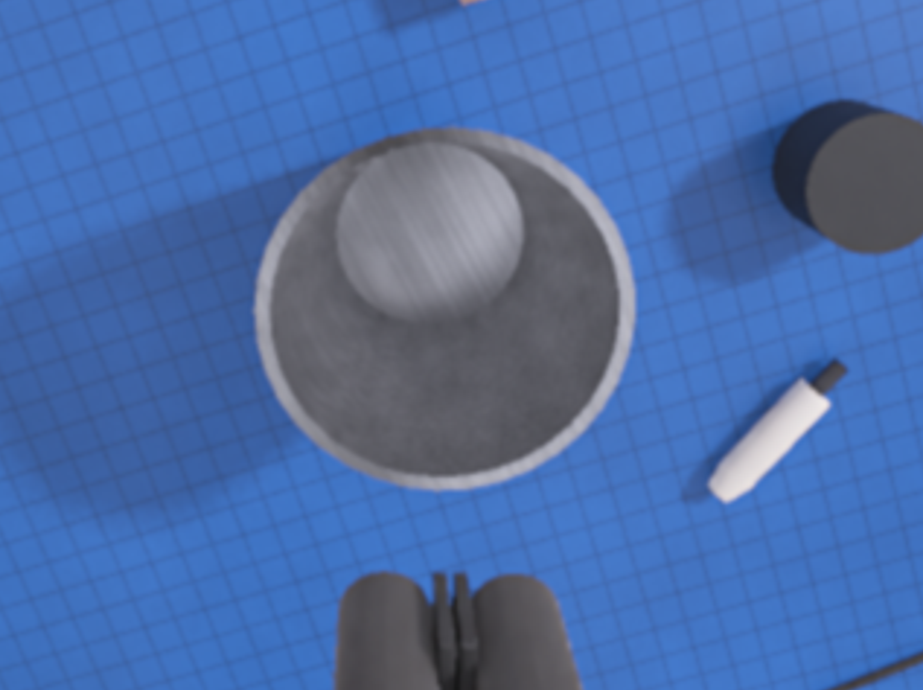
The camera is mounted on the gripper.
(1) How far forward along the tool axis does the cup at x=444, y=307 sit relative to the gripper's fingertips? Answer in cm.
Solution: 19.5 centimetres
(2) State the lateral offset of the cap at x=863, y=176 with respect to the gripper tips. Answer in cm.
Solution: 11.3 centimetres to the right
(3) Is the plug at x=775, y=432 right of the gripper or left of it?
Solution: right
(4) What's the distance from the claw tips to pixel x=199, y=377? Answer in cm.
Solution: 21.1 centimetres
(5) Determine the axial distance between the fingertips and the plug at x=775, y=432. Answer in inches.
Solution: 7.5 inches
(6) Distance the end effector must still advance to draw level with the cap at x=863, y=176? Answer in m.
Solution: 0.169 metres
